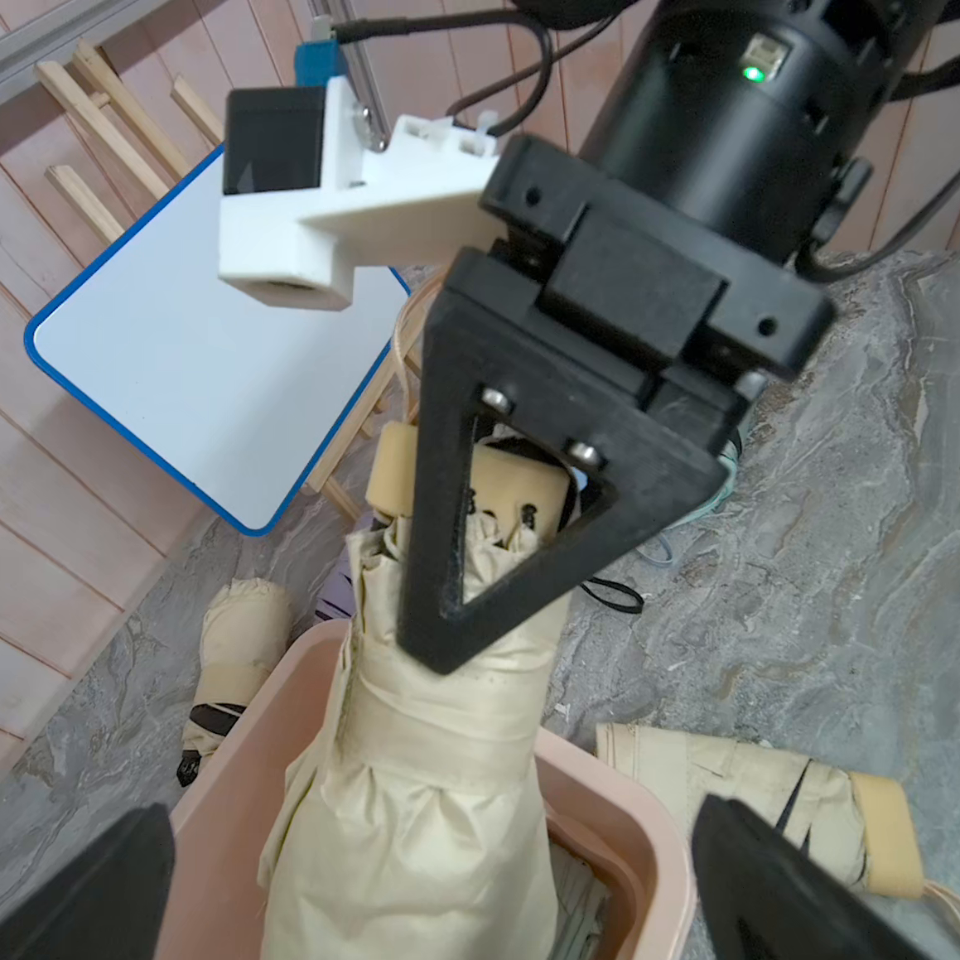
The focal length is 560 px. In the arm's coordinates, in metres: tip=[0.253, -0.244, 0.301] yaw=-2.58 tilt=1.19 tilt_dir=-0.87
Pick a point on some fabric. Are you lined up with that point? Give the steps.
Fabric: at (406, 864)
Where the gripper would land, going straight down: (506, 878)
Error right in the picture ≈ -0.021 m
Error up in the picture ≈ 0.001 m
Picture right, in the arm's axes = (cos(yaw), sin(yaw)) = (cos(-2.58), sin(-2.58)) = (-0.846, -0.533)
Picture up, in the arm's axes = (-sin(yaw), cos(yaw)) = (0.533, -0.846)
Move = error right · picture right + error up · picture up = -0.021 · (-0.846, -0.533) + 0.001 · (0.533, -0.846) = (0.018, 0.010) m
Target = tip + move = (0.253, -0.244) + (0.018, 0.010) = (0.271, -0.234) m
Length of the move = √(0.018² + 0.010²) = 0.021 m
Lined up (within 0.02 m)? 0.021 ≥ 0.02, so no
